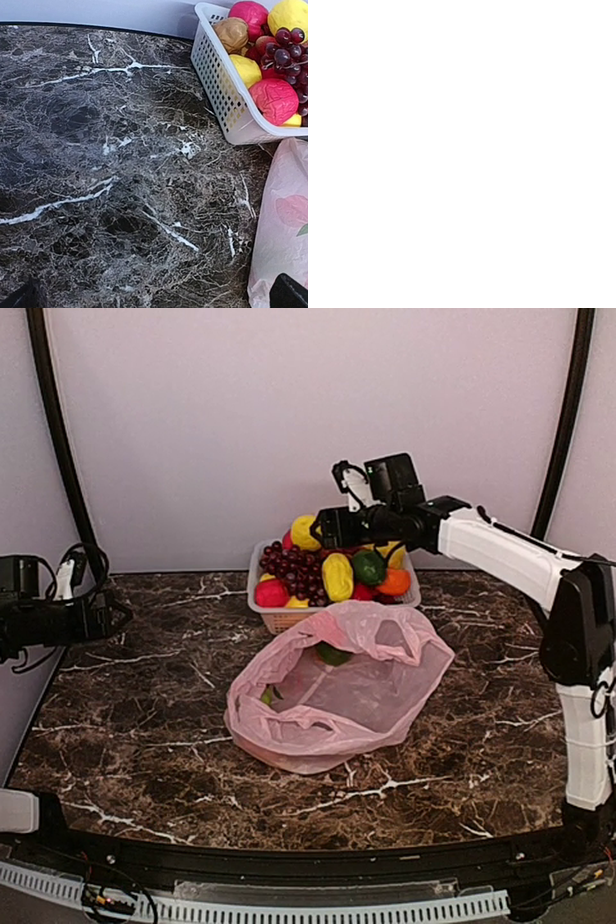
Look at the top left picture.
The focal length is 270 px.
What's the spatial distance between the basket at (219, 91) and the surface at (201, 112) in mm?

~48 mm

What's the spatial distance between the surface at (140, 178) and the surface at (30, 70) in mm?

~216 mm

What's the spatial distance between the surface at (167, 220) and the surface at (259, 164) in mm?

~200 mm

